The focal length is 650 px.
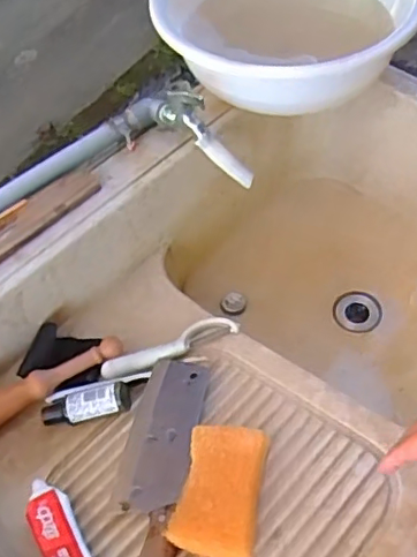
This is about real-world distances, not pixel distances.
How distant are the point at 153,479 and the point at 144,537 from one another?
0.180 ft

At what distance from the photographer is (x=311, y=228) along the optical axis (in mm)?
980

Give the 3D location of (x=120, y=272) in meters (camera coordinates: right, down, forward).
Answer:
(-0.109, -0.007, 0.822)

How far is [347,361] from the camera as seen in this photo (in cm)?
86.0

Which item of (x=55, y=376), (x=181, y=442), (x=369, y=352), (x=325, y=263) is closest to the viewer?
(x=181, y=442)

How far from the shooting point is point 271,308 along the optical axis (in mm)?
919

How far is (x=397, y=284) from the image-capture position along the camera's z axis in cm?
92.4

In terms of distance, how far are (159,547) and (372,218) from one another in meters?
0.604

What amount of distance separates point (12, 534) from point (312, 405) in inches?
12.86

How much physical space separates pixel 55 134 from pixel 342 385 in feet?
5.376

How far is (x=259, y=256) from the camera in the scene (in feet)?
3.125

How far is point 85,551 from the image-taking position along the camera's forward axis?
23.85 inches

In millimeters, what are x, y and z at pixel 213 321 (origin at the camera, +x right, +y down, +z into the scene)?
(6, 50, 766)

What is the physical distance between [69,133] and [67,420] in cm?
165.6

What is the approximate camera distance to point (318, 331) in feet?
2.942

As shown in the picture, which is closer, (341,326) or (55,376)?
(55,376)

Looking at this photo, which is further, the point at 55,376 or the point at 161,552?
the point at 55,376

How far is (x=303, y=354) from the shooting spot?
871mm

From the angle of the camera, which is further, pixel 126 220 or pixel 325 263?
pixel 325 263

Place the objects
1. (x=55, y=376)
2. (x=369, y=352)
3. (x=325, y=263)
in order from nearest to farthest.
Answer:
(x=55, y=376) → (x=369, y=352) → (x=325, y=263)

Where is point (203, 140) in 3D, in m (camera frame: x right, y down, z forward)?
(-0.006, -0.164, 0.773)

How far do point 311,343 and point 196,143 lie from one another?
12.29 inches

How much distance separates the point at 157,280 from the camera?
84.5cm
